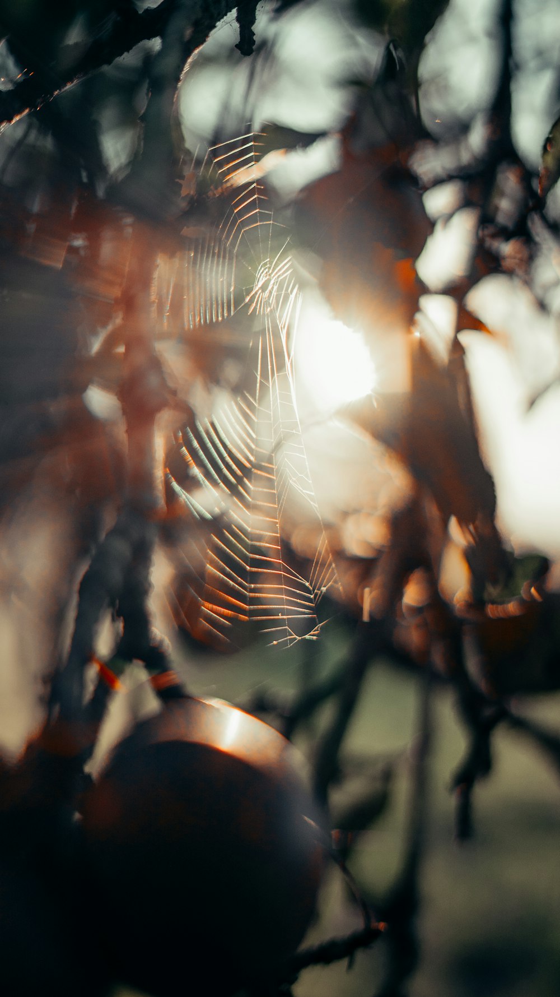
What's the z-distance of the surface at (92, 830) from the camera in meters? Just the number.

0.134

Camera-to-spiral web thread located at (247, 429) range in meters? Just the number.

0.208

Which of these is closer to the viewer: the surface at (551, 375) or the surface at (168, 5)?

surface at (168, 5)

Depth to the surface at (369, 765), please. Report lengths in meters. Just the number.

0.194

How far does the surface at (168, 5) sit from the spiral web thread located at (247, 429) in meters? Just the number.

0.118

